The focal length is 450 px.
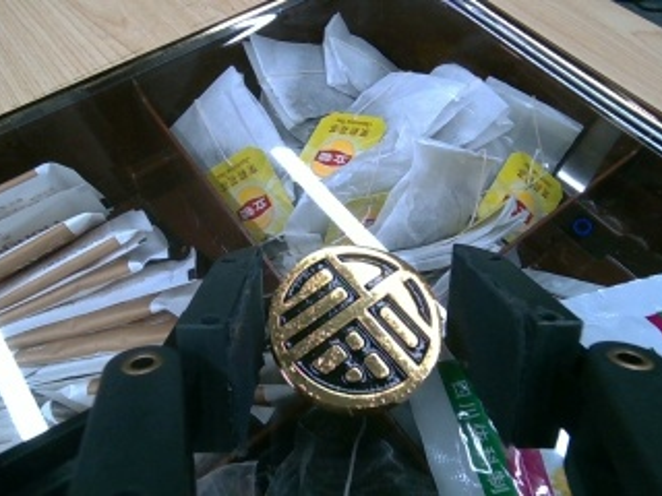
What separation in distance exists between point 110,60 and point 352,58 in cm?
14.9

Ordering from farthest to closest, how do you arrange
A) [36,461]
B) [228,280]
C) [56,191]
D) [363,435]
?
[56,191] > [363,435] > [228,280] > [36,461]

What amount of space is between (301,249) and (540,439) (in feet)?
0.28

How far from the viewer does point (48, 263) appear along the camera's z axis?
0.462ft

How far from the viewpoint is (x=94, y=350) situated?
0.12 meters

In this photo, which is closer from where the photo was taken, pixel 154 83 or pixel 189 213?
pixel 154 83

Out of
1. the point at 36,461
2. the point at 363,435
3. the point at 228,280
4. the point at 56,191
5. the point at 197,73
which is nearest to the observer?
the point at 36,461

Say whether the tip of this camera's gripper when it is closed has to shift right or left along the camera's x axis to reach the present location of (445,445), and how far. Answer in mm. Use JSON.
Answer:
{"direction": "right", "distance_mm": 20}

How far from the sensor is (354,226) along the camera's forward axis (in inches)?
5.56

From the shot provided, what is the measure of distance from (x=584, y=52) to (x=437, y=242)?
0.625 ft

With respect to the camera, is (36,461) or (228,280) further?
(228,280)

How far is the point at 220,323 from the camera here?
69mm

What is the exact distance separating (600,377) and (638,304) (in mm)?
73

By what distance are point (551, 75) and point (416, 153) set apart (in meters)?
0.07

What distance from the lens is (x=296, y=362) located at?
0.236ft

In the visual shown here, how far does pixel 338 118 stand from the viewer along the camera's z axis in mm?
165

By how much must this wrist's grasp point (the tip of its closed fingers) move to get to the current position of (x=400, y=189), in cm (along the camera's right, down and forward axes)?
(1.7, -2.7, 3.1)

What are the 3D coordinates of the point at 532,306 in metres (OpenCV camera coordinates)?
(0.032, 0.009, 0.073)

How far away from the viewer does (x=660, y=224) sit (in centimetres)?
15.9

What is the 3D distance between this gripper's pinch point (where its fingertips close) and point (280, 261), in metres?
0.04

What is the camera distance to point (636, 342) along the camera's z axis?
11.3cm

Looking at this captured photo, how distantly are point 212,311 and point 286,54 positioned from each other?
0.14 m

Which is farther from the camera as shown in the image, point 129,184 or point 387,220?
point 129,184

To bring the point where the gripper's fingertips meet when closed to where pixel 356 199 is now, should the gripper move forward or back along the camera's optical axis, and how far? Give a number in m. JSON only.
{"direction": "forward", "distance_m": 0.027}

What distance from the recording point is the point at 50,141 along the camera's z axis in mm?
153

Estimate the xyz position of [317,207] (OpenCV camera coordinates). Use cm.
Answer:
(-0.4, -1.2, 13.5)

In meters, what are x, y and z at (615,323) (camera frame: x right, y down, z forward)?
(0.073, 0.019, 0.117)
